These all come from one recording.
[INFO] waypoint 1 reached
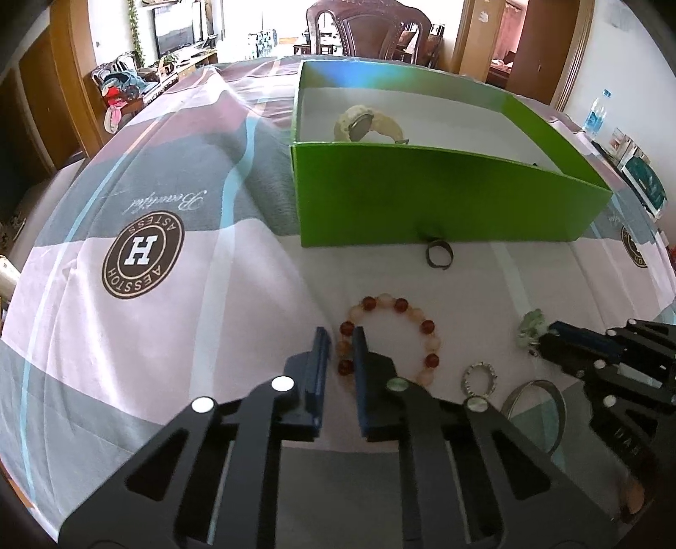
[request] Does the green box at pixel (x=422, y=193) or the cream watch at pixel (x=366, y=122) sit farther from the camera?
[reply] The cream watch
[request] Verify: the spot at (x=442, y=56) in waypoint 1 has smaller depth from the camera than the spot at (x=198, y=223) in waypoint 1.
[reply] No
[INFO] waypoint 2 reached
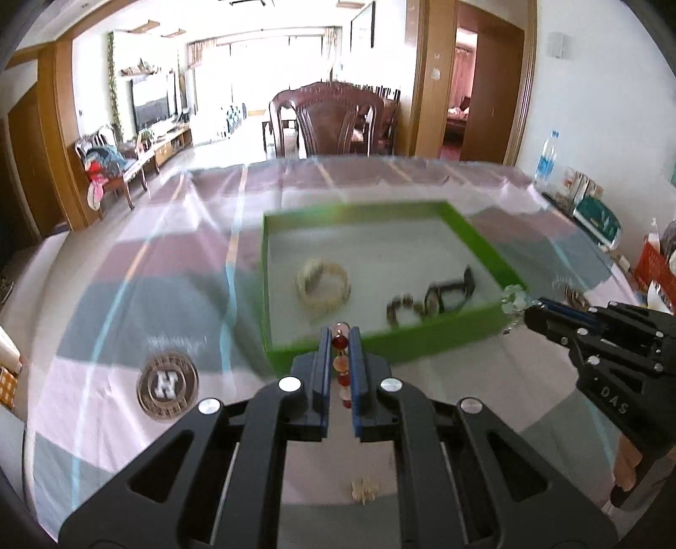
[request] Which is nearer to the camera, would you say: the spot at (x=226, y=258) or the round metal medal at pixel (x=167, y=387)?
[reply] The round metal medal at pixel (x=167, y=387)
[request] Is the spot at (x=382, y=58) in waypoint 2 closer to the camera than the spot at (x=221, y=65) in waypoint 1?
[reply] No
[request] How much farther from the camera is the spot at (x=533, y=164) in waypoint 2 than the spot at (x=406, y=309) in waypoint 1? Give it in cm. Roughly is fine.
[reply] 74 centimetres
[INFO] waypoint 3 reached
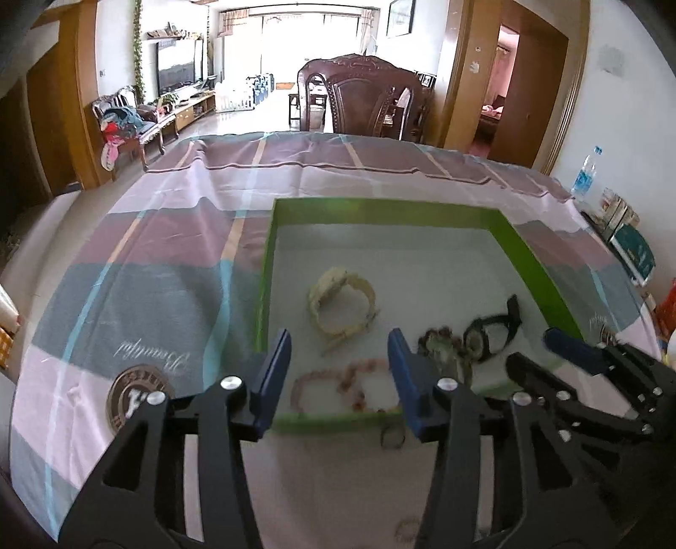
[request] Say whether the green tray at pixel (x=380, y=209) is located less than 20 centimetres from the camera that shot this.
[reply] No
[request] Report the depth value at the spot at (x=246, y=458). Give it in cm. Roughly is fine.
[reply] About 15 centimetres
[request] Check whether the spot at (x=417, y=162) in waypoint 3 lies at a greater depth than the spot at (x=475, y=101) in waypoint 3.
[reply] No
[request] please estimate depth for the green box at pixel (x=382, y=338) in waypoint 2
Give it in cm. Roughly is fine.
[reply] About 20 centimetres
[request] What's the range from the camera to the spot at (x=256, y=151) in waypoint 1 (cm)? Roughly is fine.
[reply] About 22 centimetres
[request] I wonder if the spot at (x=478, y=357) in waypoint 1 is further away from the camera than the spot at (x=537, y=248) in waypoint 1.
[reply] No
